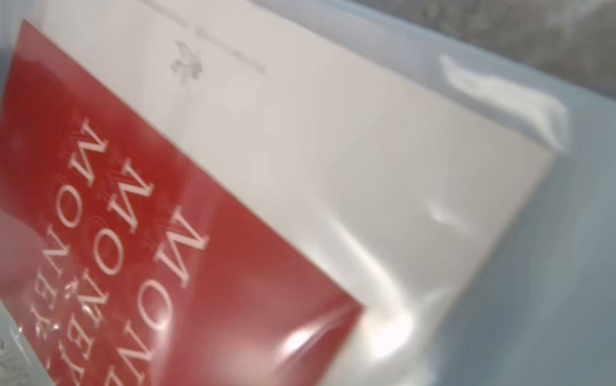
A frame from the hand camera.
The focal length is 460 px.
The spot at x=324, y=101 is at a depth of 9.4 cm.
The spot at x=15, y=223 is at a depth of 15.6 cm.
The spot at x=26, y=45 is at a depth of 15.2 cm.
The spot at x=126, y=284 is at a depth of 12.3 cm.
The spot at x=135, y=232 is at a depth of 12.1 cm.
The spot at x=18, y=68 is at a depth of 15.4 cm.
